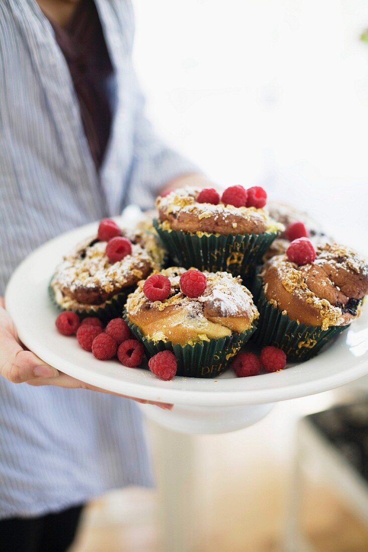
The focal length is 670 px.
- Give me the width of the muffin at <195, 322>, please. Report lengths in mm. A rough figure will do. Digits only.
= 80
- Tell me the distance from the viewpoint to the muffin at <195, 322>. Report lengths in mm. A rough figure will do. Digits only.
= 409
